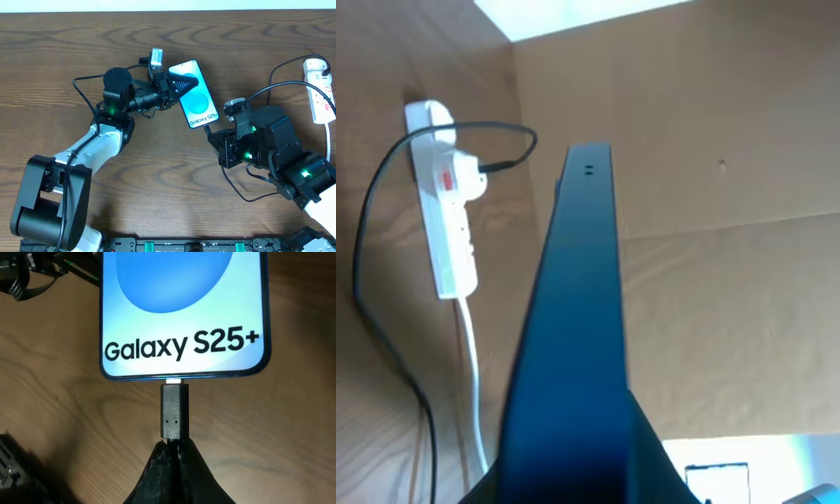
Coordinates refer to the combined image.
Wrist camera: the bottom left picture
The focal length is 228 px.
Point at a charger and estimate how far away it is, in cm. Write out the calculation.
Position in the image: (174, 412)
Opposite edges: (174, 383), (174, 439)
Size in the image = 439 - 383 = 56 px
Physical size ≈ 2.2 cm
Depth = focal length * physical size / size in the image = 228 * 2.2 / 56 = 9.0 cm
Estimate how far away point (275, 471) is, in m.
0.242
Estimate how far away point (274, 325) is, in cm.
27.8
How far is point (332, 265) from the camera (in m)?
0.261
